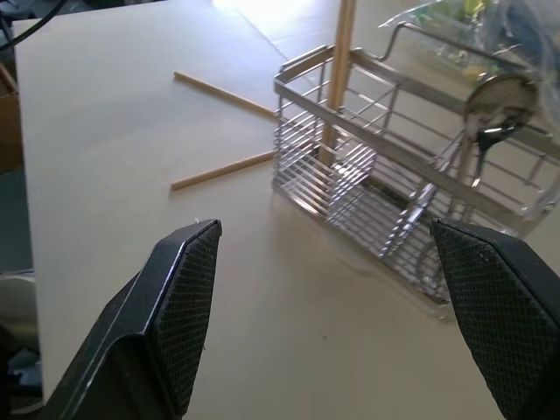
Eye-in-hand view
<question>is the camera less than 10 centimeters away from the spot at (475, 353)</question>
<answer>Yes.</answer>
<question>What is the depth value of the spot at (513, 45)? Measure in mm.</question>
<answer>The spot at (513, 45) sits about 488 millimeters away.</answer>
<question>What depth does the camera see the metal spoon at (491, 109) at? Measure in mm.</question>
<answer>Depth: 216 millimeters.</answer>
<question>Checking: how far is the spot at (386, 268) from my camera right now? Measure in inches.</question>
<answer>About 12.2 inches from the camera.</answer>
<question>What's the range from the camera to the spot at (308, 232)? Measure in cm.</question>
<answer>Looks like 33.9 centimeters.</answer>
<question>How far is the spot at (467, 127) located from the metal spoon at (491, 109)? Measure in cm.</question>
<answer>About 1.7 centimeters apart.</answer>
